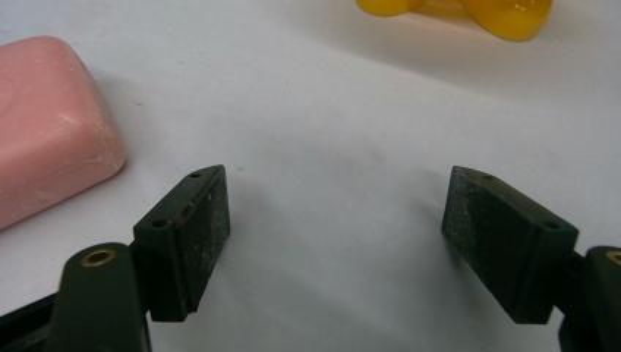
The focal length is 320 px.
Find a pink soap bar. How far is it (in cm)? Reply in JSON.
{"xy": [60, 144], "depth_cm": 9.2}
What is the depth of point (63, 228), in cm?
10.4
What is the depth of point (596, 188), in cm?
11.0
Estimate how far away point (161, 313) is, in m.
0.07
